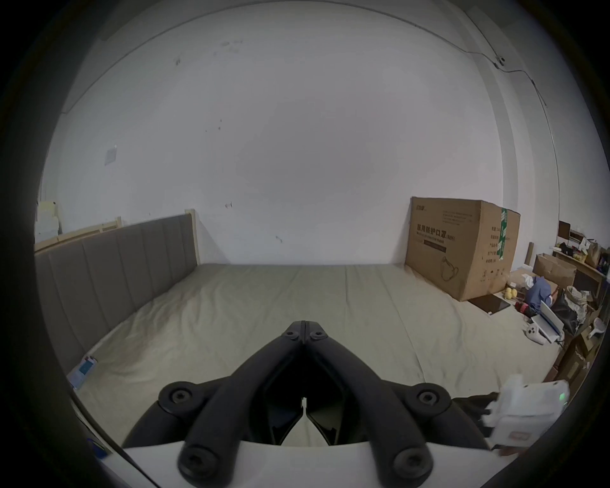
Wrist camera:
Input: Estimate the distance from the camera to the spot at 378,123. Report lengths in m. Number only.
Output: 0.987
Input: Estimate the distance from the camera to the spot at 170,114. Report lengths in m. Number only.
Output: 0.876
Input: Estimate the distance from the camera to the spot at 184,132. Report lengths in m. Number only.
Output: 0.934
Input: Estimate the distance from the camera to the spot at 394,369. Report lengths in m. Number only.
Output: 0.365
Input: Estimate the distance from the camera to the spot at 436,341. Report lengths in m. Number only.
Output: 0.439
Input: Estimate the distance from the camera to the spot at 205,158. Report lengths in m. Number only.
Output: 1.003
Input: Find the distance between the spot at 279,265 and the camera. Report lengths in m. Number only.
Output: 1.148
